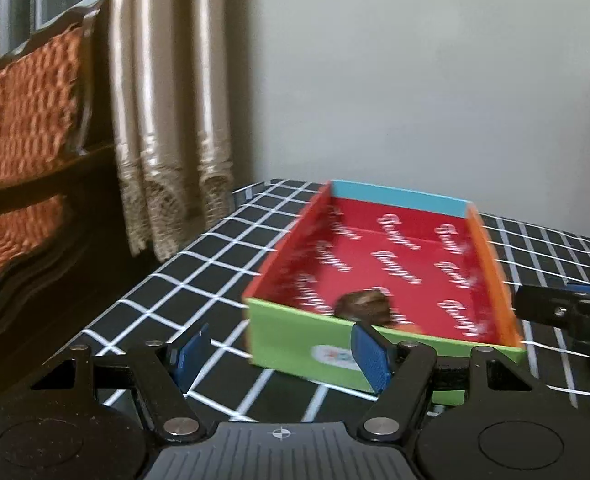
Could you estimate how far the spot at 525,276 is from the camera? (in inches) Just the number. 12.5
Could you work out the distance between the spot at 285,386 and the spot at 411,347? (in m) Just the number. 0.132
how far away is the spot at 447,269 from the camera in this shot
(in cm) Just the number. 32.6
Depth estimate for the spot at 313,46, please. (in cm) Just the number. 50.6
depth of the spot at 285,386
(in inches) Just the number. 8.1
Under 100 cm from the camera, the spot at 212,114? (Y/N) Y
